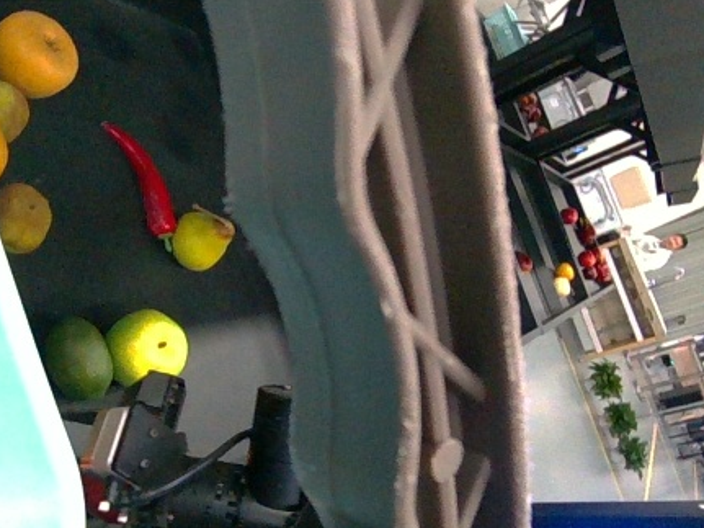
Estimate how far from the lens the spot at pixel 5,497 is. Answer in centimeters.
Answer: about 21.2 cm
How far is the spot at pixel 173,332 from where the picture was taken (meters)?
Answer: about 0.626 m
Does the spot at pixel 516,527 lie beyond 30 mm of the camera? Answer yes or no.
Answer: yes
